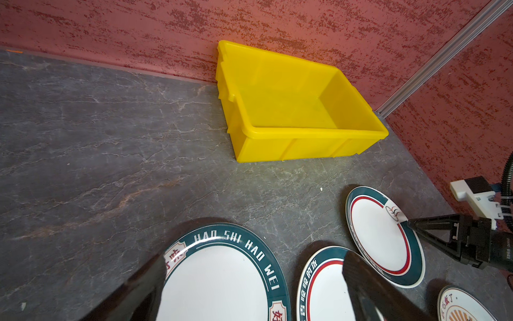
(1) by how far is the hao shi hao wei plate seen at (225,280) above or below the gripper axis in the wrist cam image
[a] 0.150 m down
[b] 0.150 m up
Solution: a
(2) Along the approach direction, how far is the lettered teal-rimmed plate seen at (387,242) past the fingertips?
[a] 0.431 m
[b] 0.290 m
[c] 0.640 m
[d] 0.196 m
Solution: d
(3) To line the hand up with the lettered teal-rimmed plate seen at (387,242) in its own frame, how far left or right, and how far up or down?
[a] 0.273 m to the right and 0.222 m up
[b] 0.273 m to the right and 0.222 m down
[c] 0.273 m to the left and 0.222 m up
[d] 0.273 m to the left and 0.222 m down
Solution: b
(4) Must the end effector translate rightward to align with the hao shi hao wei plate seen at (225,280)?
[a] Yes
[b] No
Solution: b
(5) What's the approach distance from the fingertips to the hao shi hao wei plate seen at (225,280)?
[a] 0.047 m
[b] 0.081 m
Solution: b
